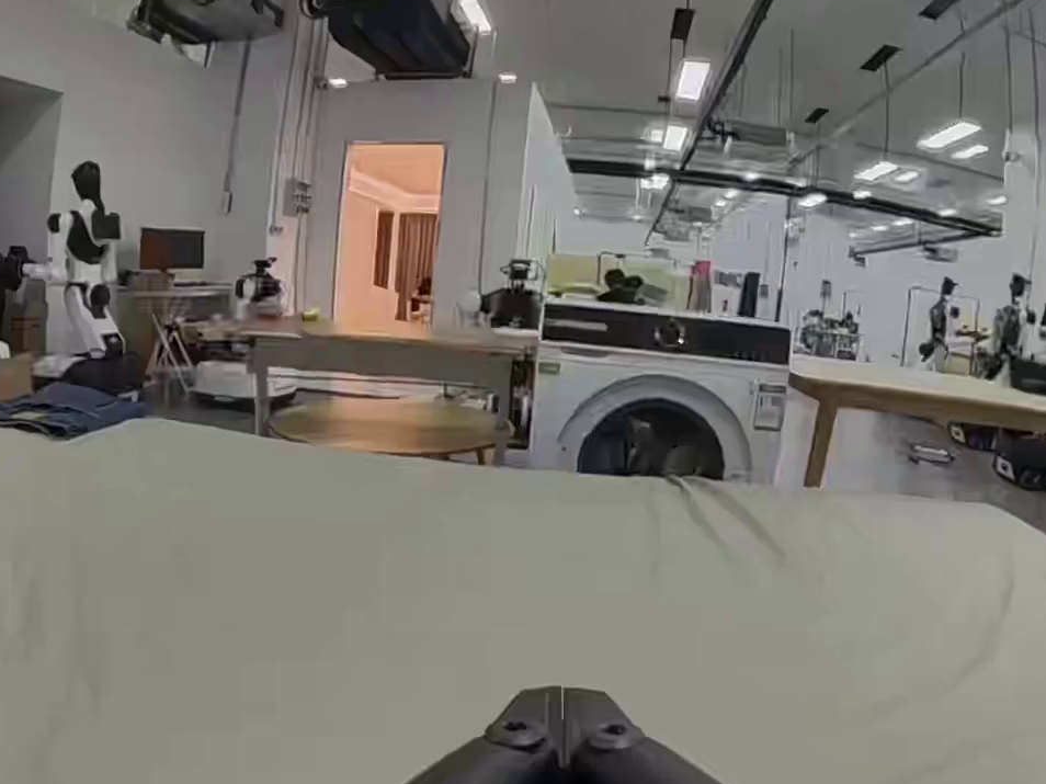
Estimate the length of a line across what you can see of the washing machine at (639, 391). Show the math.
Real size ≈ 57.7 cm
Edges: (535, 382), (785, 405)
Size in pixels = √((785 − 535)² + (405 − 382)²) = 251 px
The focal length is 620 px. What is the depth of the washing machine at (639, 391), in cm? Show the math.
Distance = focal length × real size / size in pixels = 620 × 57.7 / 251 = 142.5 cm
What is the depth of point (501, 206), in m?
6.105
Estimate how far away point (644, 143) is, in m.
8.433
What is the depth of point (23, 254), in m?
3.105
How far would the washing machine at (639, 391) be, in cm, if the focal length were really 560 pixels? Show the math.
Distance = focal length × real size / size in pixels = 560 × 57.7 / 251 = 128.7 cm
